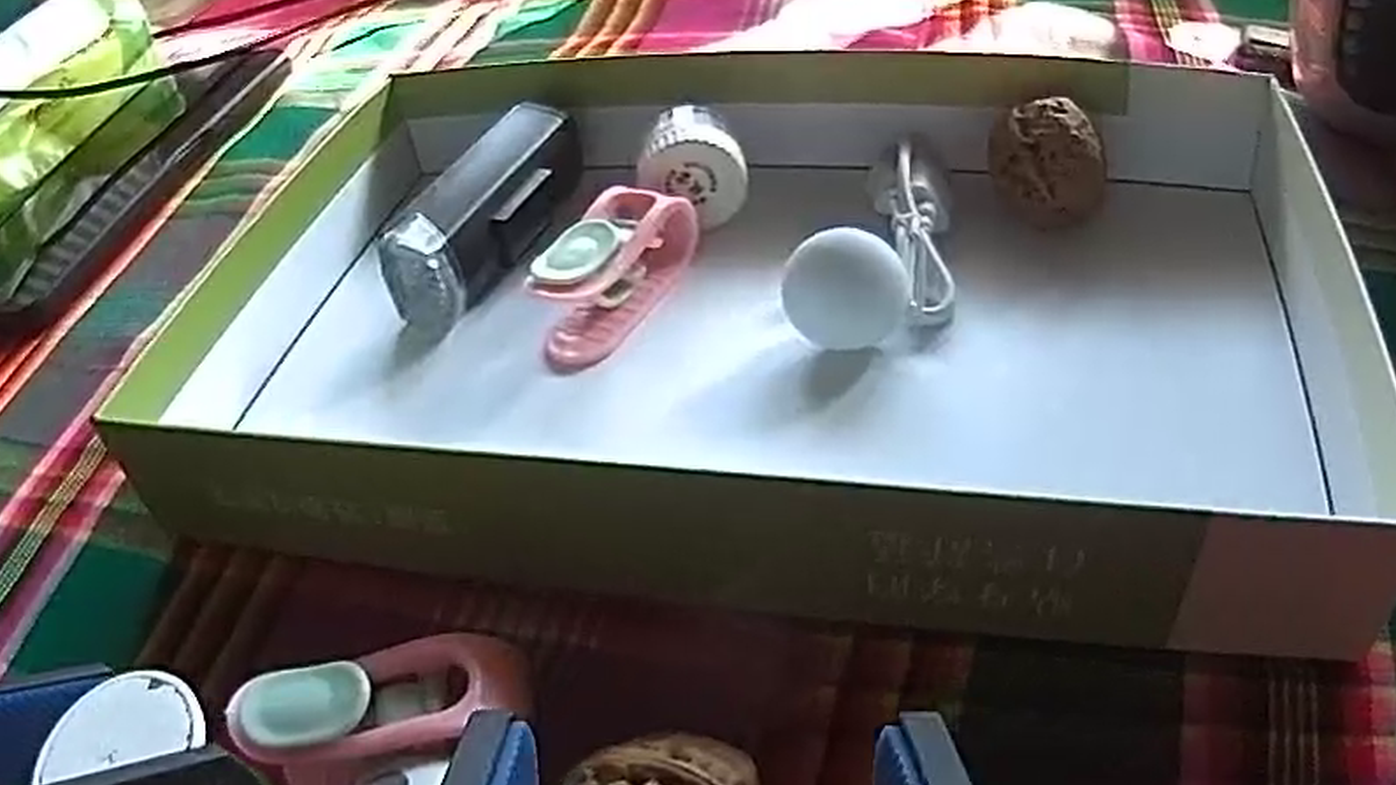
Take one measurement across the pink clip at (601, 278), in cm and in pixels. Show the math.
Actual size: about 4.4 cm
Endpoints: (548, 335), (680, 196)
Apparent size = sqrt((680 - 548)^2 + (335 - 196)^2) = 192 px
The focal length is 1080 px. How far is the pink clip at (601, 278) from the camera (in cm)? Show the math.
Distance = focal length * actual size / apparent size = 1080 * 4.4 / 192 = 24.8 cm
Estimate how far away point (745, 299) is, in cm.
24.4
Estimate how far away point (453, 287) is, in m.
0.241
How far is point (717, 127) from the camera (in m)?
0.254
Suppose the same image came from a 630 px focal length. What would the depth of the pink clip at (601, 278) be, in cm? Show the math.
Distance = focal length * actual size / apparent size = 630 * 4.4 / 192 = 14.4 cm
